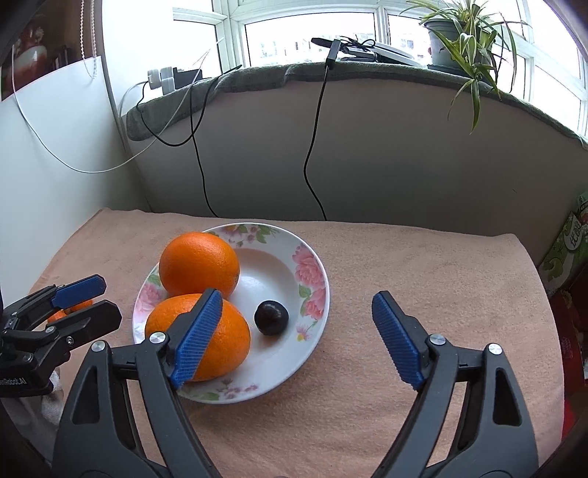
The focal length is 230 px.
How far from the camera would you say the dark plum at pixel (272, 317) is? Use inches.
about 6in

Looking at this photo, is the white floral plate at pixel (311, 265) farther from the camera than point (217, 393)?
yes

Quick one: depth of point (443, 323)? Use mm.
about 156mm

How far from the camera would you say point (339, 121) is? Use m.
about 0.32m

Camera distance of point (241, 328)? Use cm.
about 13cm

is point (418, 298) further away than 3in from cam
yes

